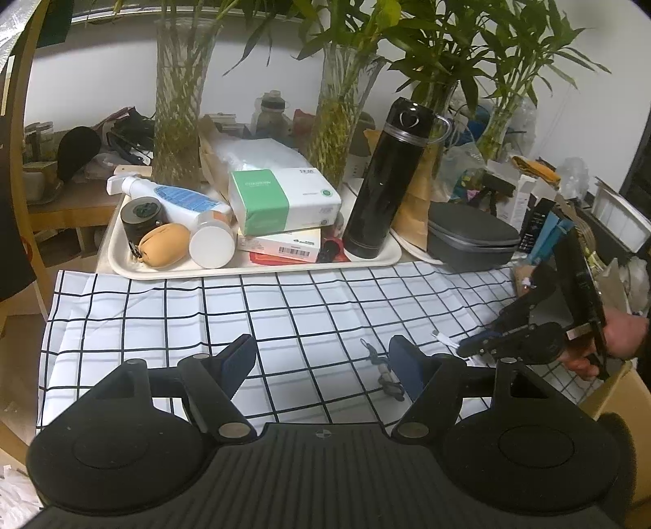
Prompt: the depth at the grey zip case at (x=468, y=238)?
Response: 43.0 centimeters

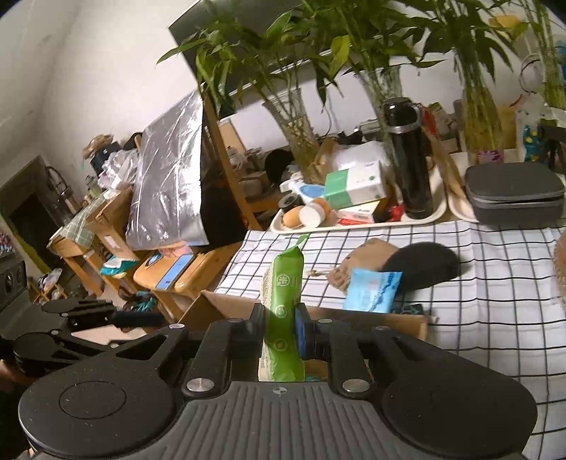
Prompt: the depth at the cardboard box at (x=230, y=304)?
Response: 29.1 centimeters

